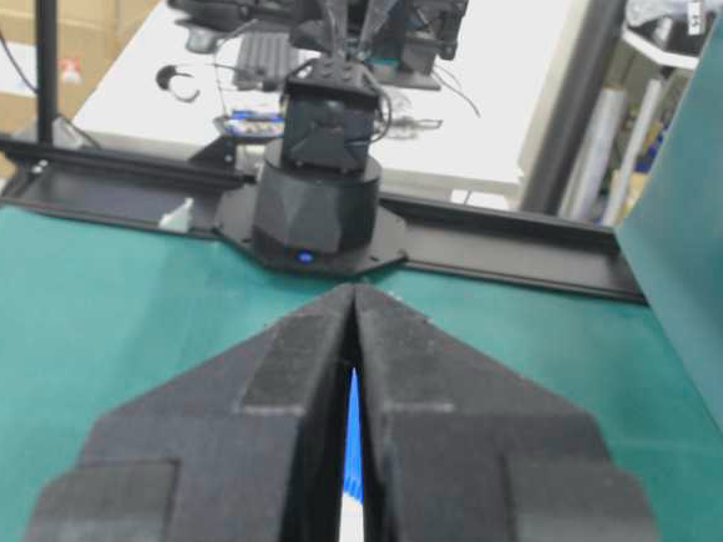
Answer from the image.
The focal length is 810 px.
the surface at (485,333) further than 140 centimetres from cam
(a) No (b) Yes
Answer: (a)
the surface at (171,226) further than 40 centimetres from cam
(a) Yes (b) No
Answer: (a)
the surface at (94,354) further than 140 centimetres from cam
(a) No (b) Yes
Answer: (a)
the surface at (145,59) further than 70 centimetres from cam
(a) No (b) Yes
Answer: (b)
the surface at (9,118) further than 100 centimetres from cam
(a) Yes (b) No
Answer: (a)
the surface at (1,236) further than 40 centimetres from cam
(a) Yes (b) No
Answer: (a)
